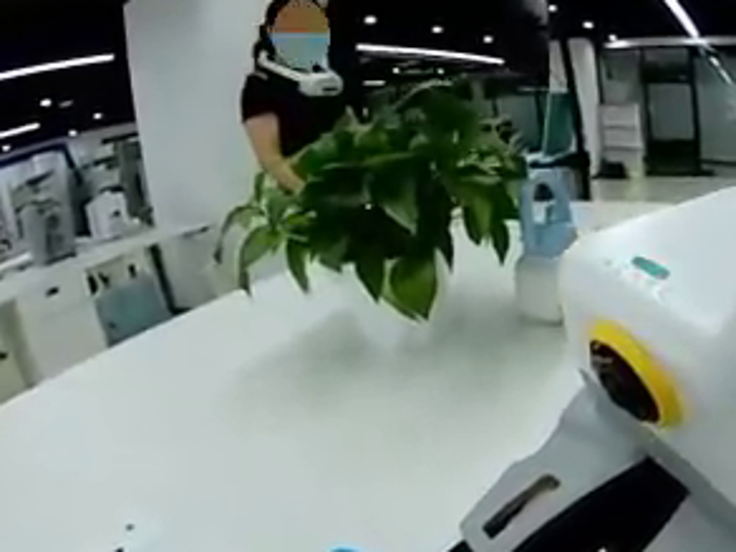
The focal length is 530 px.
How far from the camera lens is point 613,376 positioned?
104mm

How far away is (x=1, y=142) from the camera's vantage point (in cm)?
435.7

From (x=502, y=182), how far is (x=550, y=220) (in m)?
0.116

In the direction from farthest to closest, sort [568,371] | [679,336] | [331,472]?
[568,371], [331,472], [679,336]

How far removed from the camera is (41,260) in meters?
2.767

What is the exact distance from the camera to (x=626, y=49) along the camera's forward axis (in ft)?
16.712

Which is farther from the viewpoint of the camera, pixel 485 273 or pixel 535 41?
pixel 535 41

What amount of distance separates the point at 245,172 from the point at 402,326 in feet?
7.930

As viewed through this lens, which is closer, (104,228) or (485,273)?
(485,273)

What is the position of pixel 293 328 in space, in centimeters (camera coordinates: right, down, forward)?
(-12.1, 8.5, 85.7)

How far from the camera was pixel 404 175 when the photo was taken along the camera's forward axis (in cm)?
57.6

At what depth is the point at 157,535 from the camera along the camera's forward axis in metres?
0.402

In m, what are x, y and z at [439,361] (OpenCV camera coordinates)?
(0.089, 0.107, 0.654)

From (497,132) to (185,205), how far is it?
2.967 m

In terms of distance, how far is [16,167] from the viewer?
14.758 ft

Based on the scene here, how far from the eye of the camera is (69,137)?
15.739ft

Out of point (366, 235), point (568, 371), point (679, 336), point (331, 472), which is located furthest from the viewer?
point (366, 235)

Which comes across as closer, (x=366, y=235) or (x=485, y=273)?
(x=366, y=235)

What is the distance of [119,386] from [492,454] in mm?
582

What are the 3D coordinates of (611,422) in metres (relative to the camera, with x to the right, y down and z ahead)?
(0.071, 0.042, 0.139)

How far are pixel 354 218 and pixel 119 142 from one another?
4847mm

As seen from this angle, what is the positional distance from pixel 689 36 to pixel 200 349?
239.02 inches

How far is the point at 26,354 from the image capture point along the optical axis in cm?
227.3
